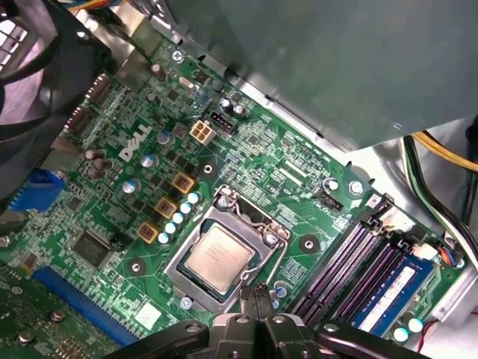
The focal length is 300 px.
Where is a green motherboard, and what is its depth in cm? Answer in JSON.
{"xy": [168, 141], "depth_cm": 17.6}
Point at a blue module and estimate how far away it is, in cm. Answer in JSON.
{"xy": [399, 288], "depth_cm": 15.3}
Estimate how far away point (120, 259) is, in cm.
18.2
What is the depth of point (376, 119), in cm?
11.4
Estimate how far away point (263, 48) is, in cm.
12.7
